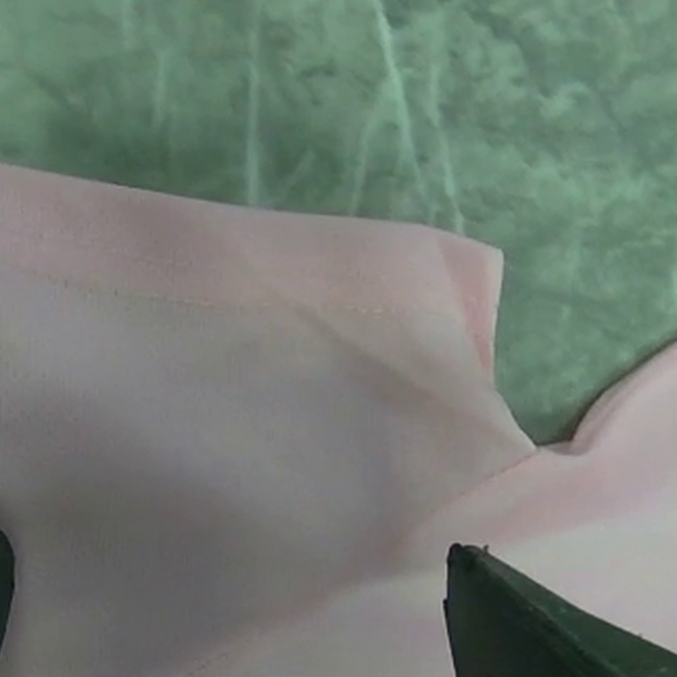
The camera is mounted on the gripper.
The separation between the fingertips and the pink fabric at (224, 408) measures 3.2 cm.
